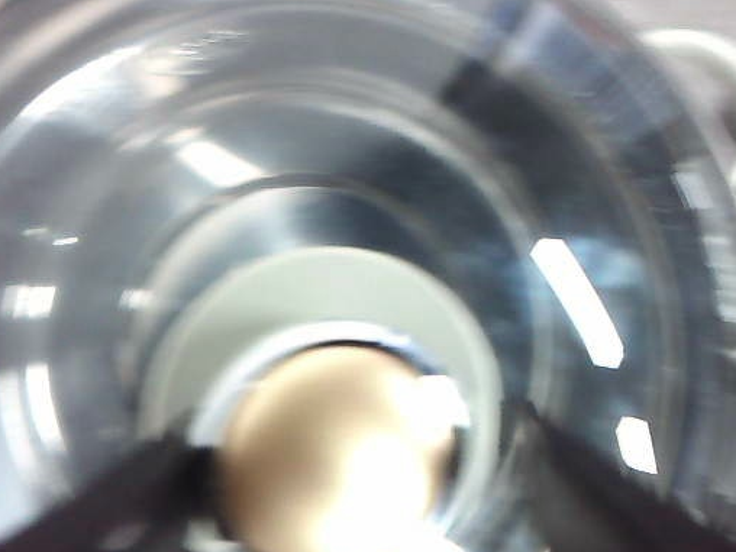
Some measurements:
Estimate depth: the spot at pixel (303, 478). Measure in m.
0.111 m

Tell me how far into the scene the spot at pixel (81, 438) sits, measured from the camera. Measure in m.
0.235 m

Is the spot at pixel (493, 420) at less than 0.08 m from the camera?
No

